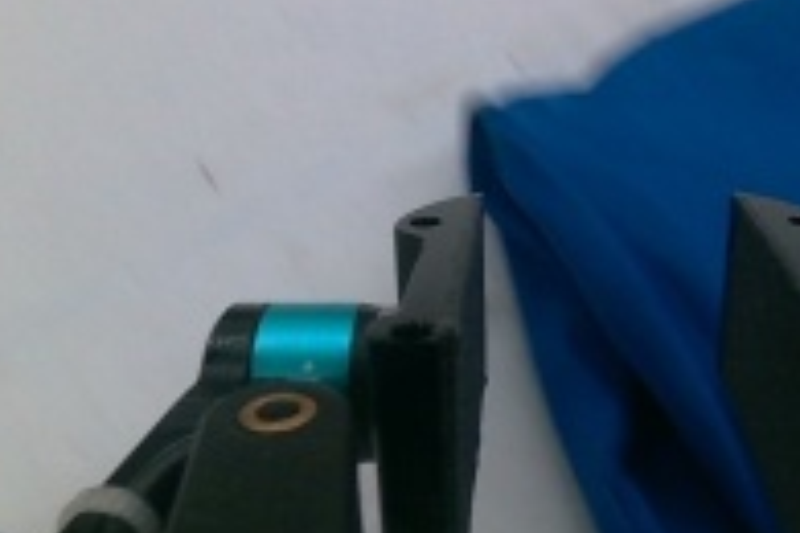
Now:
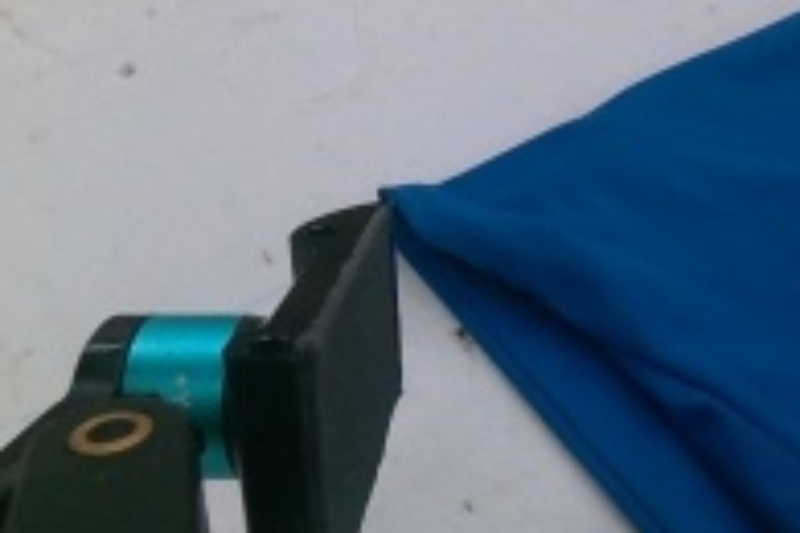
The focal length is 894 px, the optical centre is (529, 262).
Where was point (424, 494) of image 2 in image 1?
out of view
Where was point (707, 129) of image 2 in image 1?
out of view
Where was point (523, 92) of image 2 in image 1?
out of view
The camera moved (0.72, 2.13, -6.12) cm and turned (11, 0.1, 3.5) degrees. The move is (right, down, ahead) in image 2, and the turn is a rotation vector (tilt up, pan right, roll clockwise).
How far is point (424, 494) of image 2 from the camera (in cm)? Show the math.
Match in image 1: out of view, so can't triangulate
Estimated depth ~ 18.5 cm
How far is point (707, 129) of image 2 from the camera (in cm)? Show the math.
Match in image 1: out of view, so can't triangulate
Estimated depth ~ 25.7 cm
